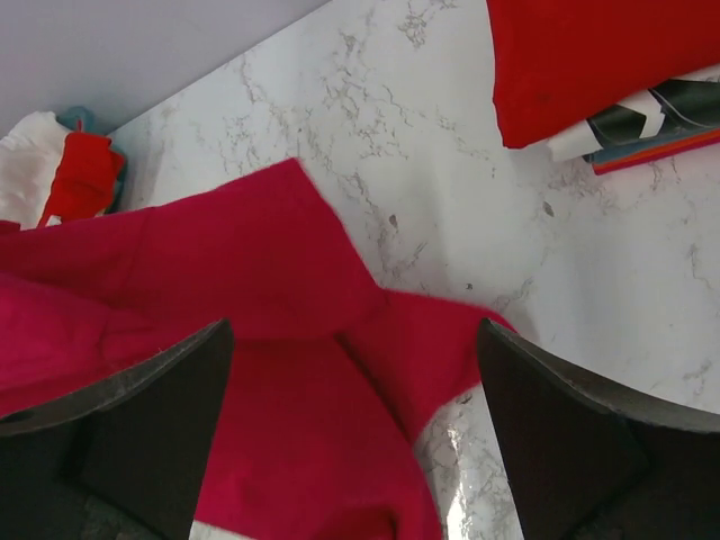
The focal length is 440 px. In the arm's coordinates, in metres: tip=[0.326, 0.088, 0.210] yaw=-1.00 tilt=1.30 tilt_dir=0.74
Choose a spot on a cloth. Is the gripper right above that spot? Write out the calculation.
Cloth: pixel (570, 56)
Spot straight below the gripper: (504, 389)
Error right in the picture: about 0.085 m
Error up in the picture: about 0.153 m
Picture right, in the arm's axes = (cos(yaw), sin(yaw)) = (cos(-1.00), sin(-1.00)) = (0.540, -0.841)
Picture up, in the arm's axes = (-sin(yaw), cos(yaw)) = (0.841, 0.540)
Move = error right * picture right + error up * picture up = 0.085 * (0.540, -0.841) + 0.153 * (0.841, 0.540) = (0.175, 0.011) m
Target = tip + move = (0.326, 0.088) + (0.175, 0.011) = (0.501, 0.099) m
Distance to move = sqrt(0.175^2 + 0.011^2) = 0.175 m
Lined up (within 0.02 m)? 0.175 >= 0.02, so no
